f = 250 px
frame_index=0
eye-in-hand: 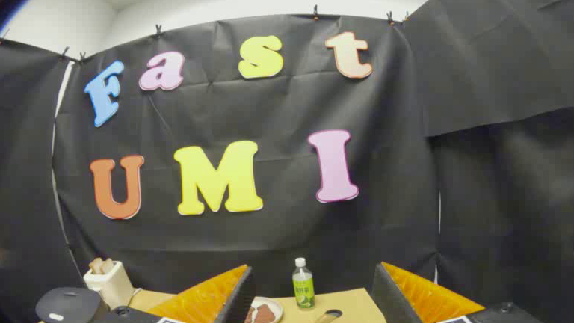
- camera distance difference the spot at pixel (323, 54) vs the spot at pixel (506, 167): 42 centimetres
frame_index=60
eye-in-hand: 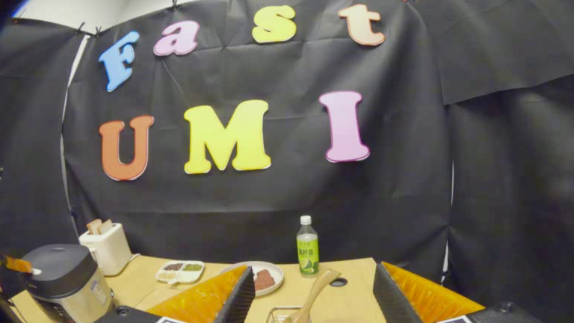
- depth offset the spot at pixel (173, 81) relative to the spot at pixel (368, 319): 50 centimetres
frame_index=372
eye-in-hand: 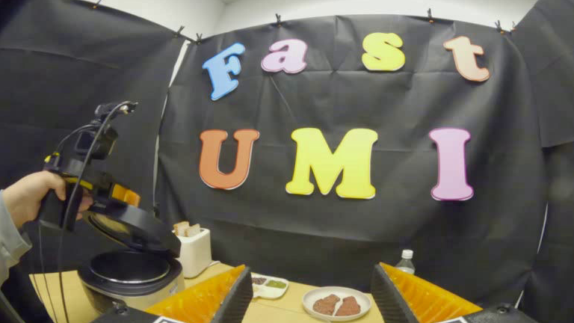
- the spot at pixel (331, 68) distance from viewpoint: 95 centimetres
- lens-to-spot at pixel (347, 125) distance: 90 centimetres
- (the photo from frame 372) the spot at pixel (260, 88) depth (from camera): 105 centimetres
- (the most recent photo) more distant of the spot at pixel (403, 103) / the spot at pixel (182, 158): the spot at pixel (182, 158)
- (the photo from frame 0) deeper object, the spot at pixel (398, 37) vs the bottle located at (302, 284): the spot at pixel (398, 37)
